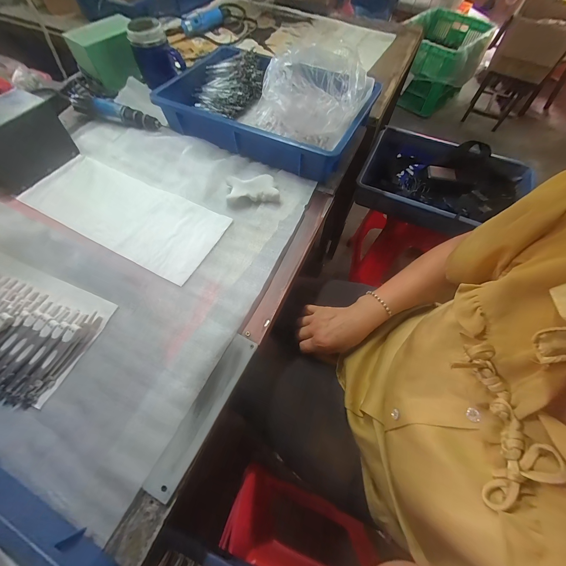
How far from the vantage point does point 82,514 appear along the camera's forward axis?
0.268 meters

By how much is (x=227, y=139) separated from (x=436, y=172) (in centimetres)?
57.0

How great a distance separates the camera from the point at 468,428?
0.240 m

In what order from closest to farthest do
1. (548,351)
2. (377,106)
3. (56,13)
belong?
(548,351) < (377,106) < (56,13)

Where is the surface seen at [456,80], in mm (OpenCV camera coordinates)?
(1095, -1280, 1583)

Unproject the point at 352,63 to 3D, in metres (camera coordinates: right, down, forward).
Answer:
(0.136, -0.429, 0.490)

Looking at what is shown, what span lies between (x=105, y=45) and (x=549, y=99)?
98.79 inches

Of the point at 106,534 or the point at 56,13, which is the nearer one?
the point at 106,534

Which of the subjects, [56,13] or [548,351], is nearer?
[548,351]

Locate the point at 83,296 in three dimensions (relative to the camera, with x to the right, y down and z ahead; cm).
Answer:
(-30.9, 2.1, 38.7)

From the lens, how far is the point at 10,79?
62.8 cm

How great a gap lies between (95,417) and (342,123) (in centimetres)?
62.3

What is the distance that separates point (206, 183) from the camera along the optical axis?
0.495 metres

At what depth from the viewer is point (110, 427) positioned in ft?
1.001

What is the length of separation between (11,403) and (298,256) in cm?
43.7

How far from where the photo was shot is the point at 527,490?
0.188m

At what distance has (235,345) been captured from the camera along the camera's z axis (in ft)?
1.157

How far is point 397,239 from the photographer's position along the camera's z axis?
0.815 meters

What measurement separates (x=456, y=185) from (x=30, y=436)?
0.971 metres

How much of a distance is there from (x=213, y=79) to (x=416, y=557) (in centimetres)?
90.3

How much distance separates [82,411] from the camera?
1.041 ft

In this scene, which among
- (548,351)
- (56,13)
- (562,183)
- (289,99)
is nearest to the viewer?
(548,351)

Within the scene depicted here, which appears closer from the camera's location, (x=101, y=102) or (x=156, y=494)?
(x=156, y=494)
